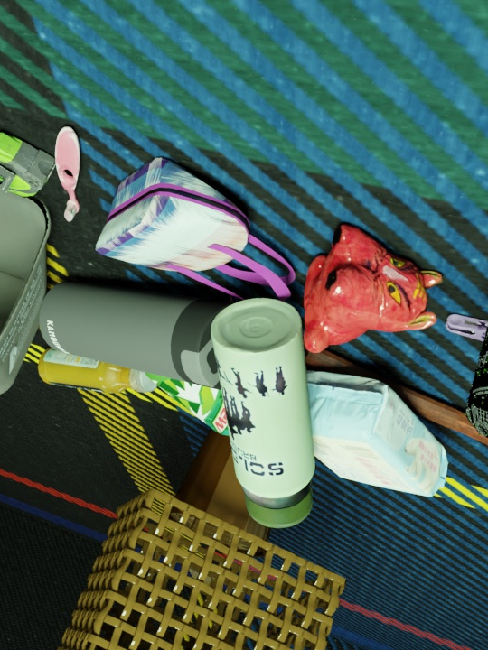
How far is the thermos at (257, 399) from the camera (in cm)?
75.5
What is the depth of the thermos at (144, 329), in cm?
84.2
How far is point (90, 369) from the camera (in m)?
1.08
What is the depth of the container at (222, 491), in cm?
105.5
